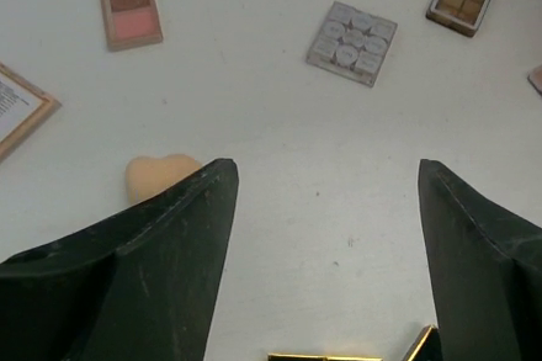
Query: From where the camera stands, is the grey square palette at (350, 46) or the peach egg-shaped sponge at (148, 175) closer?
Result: Closer: the peach egg-shaped sponge
